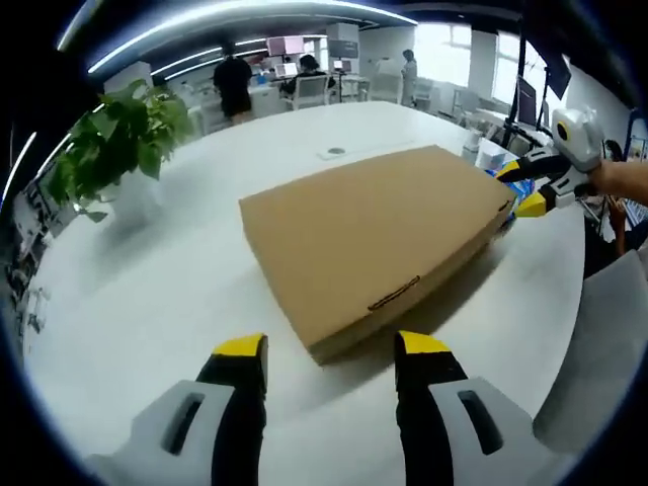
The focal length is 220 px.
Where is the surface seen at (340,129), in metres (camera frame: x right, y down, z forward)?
(0.028, -0.353, 0.610)

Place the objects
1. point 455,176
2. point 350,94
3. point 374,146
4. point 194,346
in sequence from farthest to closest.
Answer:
point 350,94 → point 374,146 → point 455,176 → point 194,346

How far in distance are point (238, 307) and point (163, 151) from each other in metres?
0.325

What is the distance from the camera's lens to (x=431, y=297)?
0.212 meters

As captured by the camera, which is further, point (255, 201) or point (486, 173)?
point (486, 173)

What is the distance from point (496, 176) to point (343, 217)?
253mm

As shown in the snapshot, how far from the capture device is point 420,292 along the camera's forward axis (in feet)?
0.472

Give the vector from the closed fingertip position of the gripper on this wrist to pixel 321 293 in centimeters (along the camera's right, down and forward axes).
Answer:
(-0.4, -2.0, 0.0)

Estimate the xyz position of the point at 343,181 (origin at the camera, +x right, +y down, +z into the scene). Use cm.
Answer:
(1.2, -5.8, 20.4)

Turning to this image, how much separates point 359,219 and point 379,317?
76 mm

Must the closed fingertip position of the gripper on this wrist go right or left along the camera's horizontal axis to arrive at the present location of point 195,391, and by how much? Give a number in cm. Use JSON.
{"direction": "left", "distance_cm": 4.4}

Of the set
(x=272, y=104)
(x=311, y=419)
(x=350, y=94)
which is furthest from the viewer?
(x=350, y=94)

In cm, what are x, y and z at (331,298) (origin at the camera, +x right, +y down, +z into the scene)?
(0.0, 3.3, 12.2)

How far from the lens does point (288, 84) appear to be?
1.997m

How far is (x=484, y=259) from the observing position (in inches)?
9.52

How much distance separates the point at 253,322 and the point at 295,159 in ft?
1.226

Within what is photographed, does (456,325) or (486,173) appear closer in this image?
(456,325)

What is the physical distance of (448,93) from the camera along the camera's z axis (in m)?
3.421

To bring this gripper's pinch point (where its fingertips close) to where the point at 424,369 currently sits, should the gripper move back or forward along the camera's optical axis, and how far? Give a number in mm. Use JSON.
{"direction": "back", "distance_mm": 53}

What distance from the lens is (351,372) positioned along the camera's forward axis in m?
0.165

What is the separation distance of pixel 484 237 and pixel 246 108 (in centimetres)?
280.0

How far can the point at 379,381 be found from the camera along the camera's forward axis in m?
0.157

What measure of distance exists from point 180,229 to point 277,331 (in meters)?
0.267

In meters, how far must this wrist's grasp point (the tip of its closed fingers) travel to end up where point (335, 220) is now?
0.079

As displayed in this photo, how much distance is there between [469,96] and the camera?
10.136ft

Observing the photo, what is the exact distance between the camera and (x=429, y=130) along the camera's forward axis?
0.639 meters

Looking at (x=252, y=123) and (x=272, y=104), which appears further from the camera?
(x=272, y=104)
